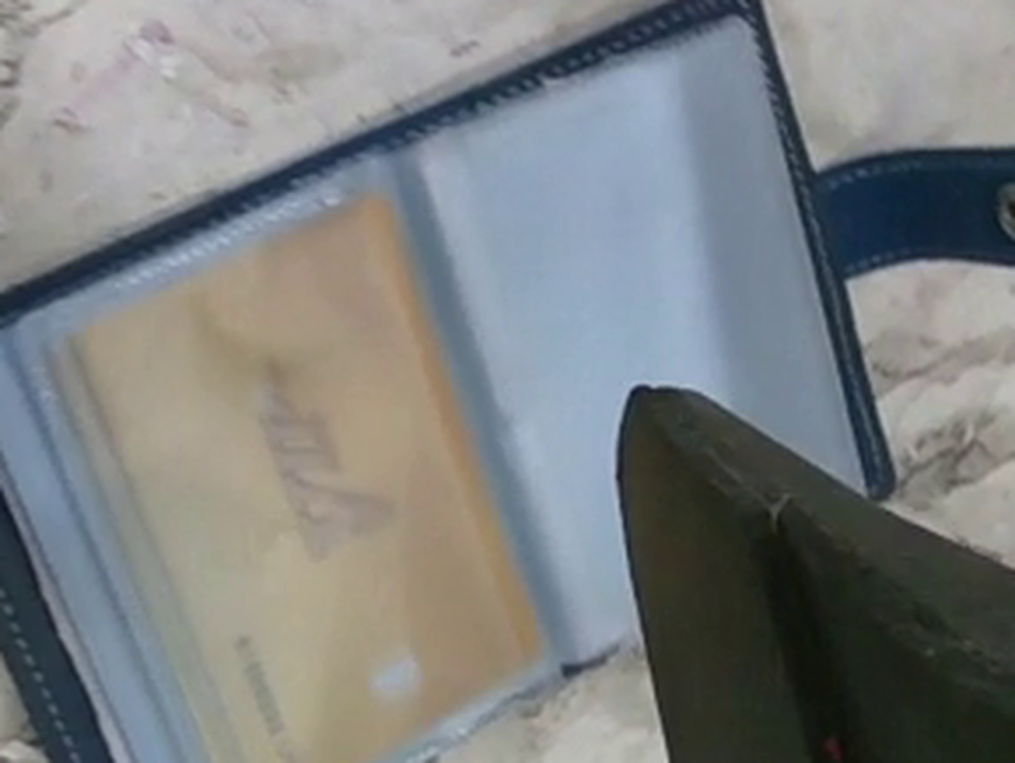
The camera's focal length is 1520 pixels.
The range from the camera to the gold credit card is 9.3 inches.
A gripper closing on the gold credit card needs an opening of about 2.3 inches.
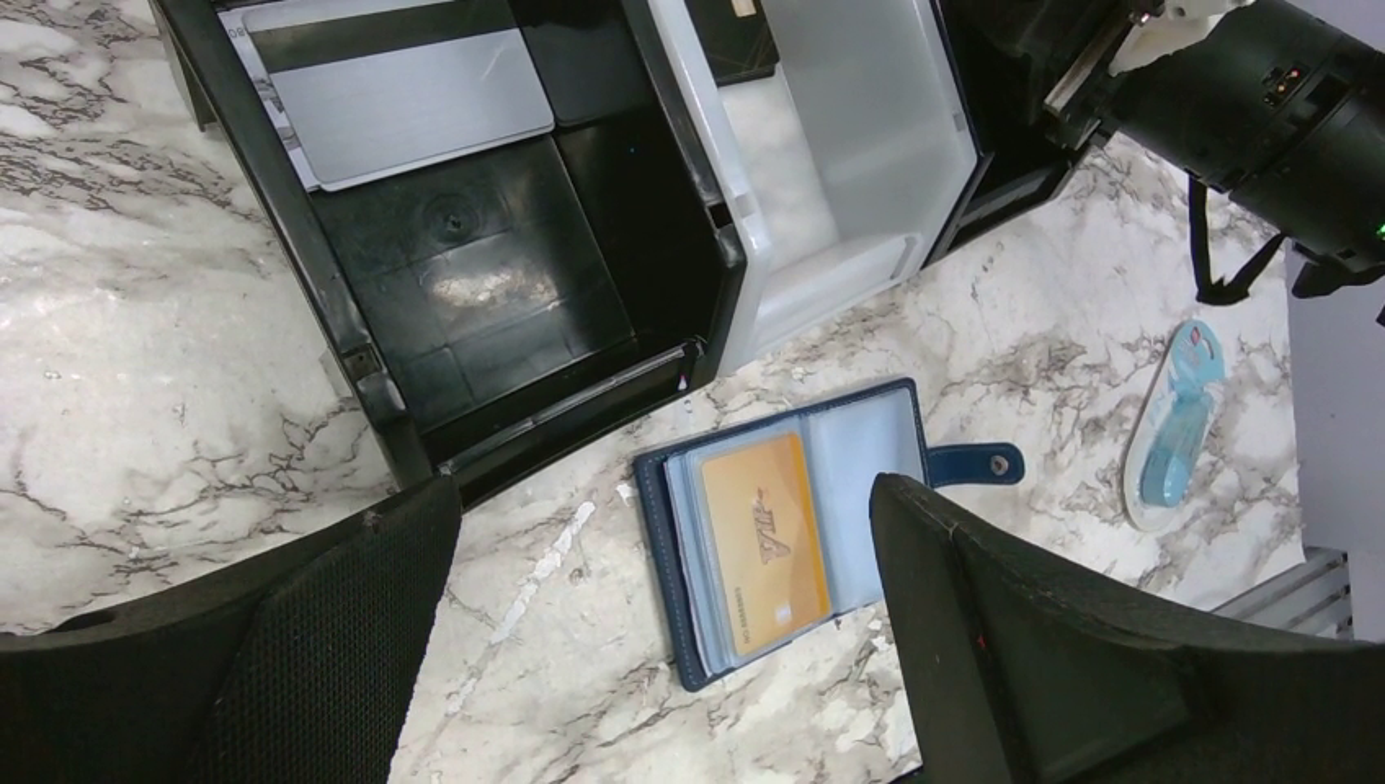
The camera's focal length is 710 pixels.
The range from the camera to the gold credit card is 12.0 inches.
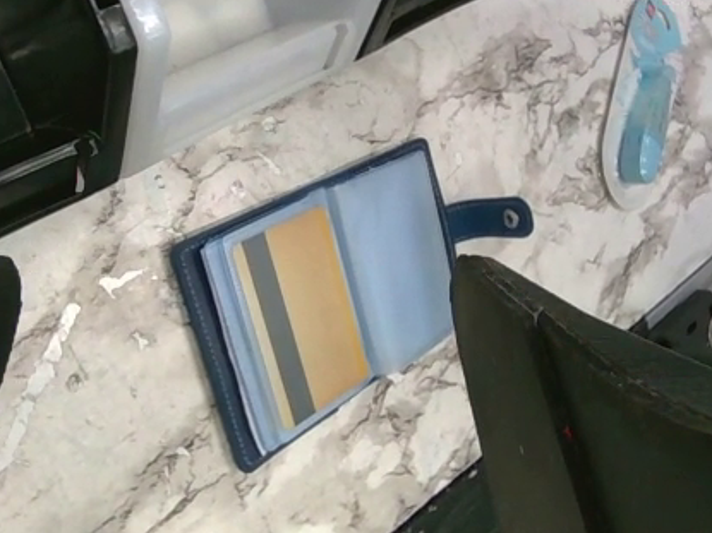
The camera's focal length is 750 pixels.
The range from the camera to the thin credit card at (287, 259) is 12.7 inches.
